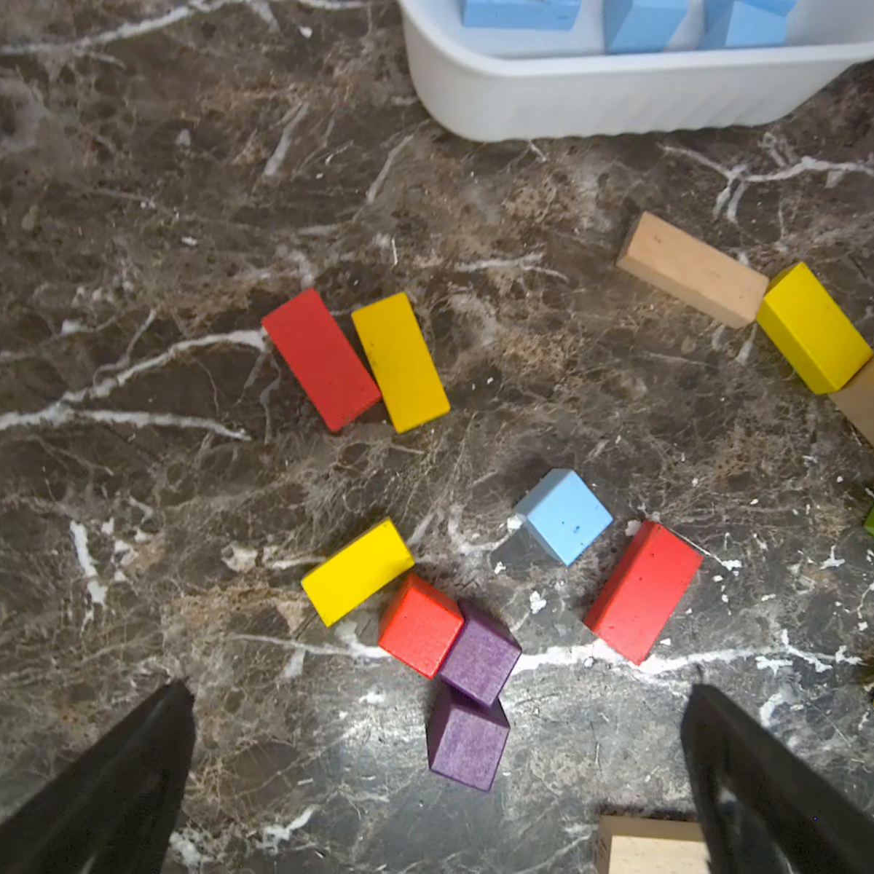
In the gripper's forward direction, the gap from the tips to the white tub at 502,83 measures 183 millimetres.
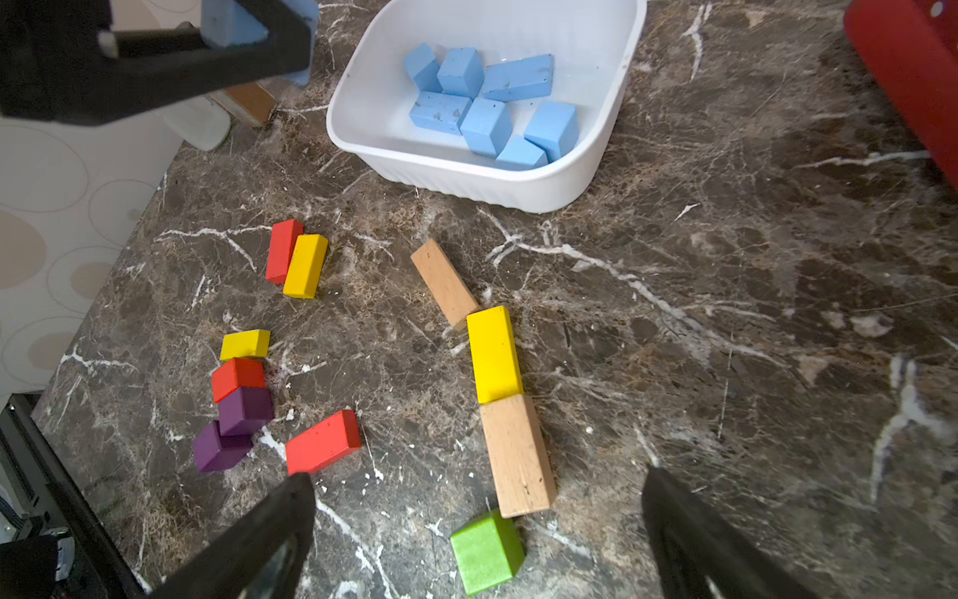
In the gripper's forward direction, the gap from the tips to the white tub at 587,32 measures 268 millimetres.
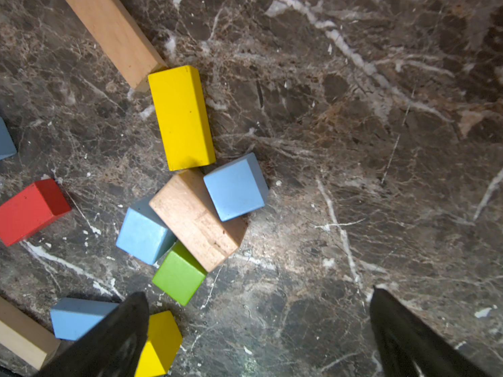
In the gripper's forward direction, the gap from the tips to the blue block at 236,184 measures 57 millimetres.
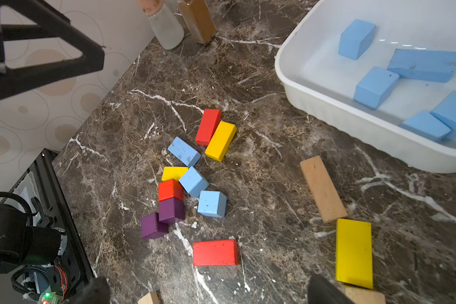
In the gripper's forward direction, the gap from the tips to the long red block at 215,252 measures 134 millimetres.
